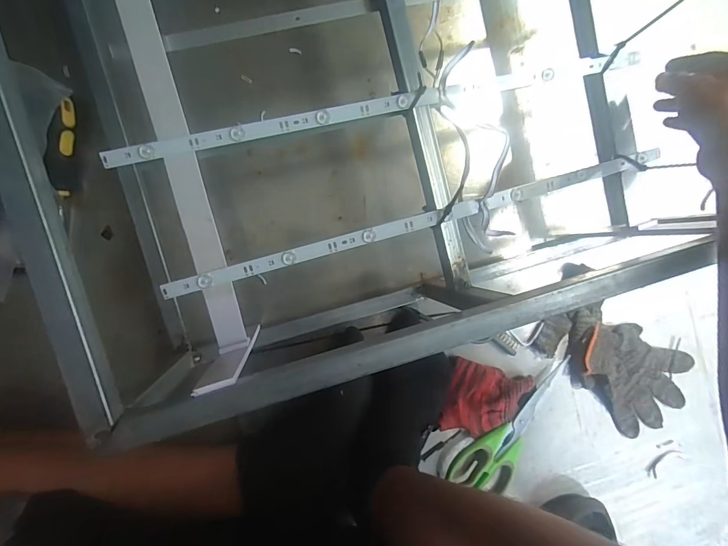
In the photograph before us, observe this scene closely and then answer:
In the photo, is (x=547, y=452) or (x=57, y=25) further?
(x=547, y=452)

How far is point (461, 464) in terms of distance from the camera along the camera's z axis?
510mm

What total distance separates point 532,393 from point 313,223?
1.159 ft

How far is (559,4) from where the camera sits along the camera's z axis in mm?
477

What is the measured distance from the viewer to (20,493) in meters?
0.323

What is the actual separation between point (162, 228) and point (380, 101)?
0.267 m

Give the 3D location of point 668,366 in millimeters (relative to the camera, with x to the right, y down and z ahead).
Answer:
(425, 130, 551)

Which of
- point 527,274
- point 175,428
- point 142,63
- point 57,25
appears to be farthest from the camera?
point 527,274

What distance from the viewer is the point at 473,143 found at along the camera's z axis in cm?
48.5

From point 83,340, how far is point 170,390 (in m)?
0.090

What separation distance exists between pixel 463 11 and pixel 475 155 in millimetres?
174

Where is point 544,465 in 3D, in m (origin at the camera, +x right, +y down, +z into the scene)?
(0.248, 0.265, 0.545)

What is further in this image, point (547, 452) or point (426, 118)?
point (547, 452)

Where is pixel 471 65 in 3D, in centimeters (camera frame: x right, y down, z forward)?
(13.4, -25.9, 47.9)

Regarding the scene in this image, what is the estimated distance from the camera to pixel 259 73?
0.437m

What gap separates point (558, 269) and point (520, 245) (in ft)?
0.233

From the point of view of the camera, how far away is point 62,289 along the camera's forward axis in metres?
0.237

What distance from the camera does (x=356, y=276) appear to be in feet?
1.607

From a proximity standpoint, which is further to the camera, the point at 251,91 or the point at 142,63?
the point at 251,91

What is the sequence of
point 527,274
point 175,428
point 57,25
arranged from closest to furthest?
point 175,428 < point 57,25 < point 527,274

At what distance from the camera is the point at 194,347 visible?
0.435 m

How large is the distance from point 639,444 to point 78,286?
0.691 meters

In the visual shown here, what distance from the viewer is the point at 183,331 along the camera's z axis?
1.411 ft
